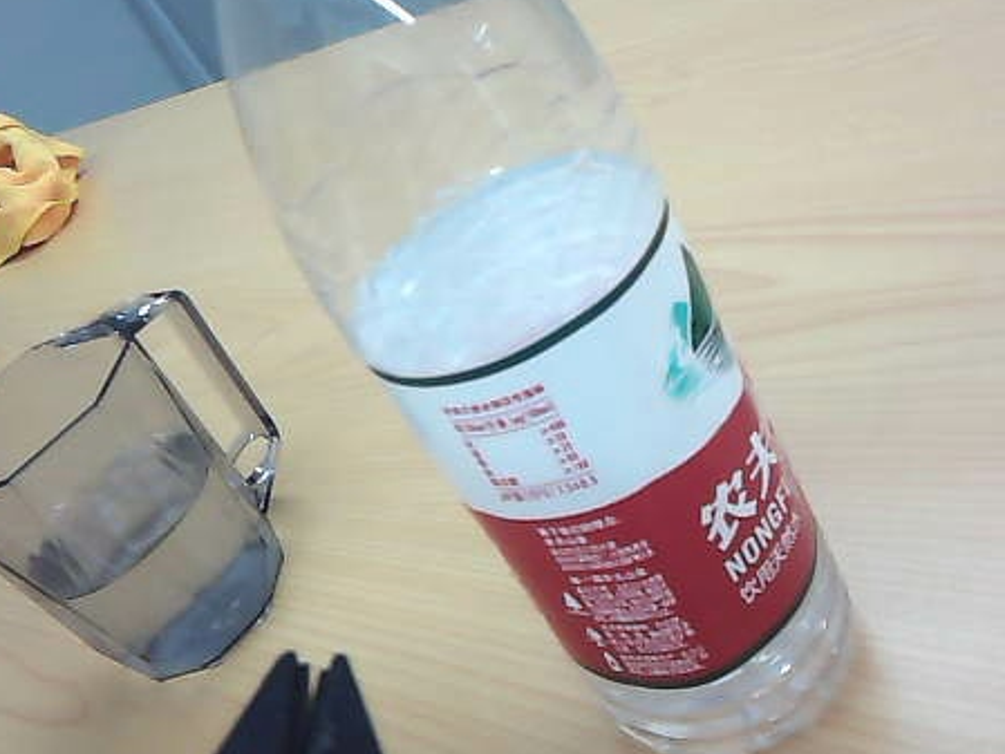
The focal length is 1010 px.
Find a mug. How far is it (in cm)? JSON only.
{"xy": [113, 495], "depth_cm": 30.0}
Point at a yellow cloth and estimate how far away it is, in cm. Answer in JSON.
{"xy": [5, 198], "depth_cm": 83.5}
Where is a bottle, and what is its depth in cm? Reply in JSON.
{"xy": [536, 309], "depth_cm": 16.0}
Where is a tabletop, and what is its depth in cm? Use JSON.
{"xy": [938, 173], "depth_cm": 34.7}
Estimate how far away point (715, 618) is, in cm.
19.6
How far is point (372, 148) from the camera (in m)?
0.154
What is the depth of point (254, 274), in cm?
57.2
